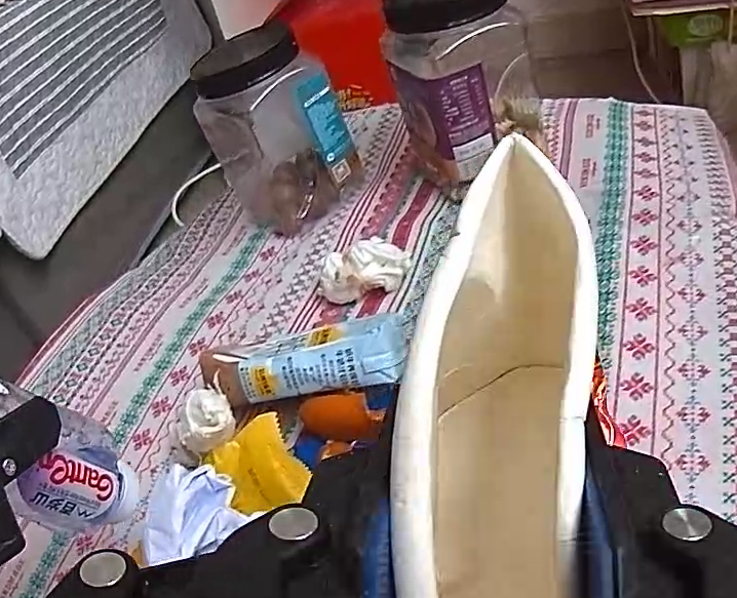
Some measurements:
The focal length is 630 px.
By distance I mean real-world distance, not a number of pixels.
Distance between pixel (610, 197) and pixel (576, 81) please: 83.3 centimeters
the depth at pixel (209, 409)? 32.9 centimeters
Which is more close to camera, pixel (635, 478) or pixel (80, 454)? Pixel (635, 478)
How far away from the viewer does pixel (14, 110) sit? 77.8 centimeters
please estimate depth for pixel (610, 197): 43.2 centimeters
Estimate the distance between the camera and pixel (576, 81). 114.9 centimeters
